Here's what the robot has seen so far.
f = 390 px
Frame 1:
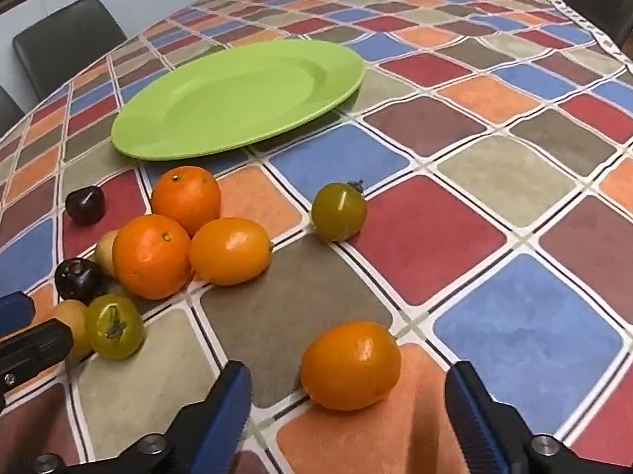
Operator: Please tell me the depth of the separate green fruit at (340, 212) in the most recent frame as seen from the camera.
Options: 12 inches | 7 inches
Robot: 7 inches
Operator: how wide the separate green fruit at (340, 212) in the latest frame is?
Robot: 1 inch
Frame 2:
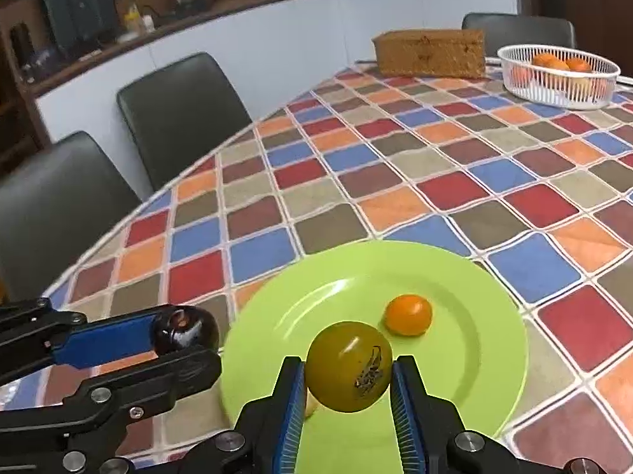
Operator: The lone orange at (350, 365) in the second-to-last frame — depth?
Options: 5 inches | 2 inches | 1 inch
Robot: 5 inches
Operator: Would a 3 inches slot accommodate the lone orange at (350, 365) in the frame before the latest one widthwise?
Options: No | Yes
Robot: Yes
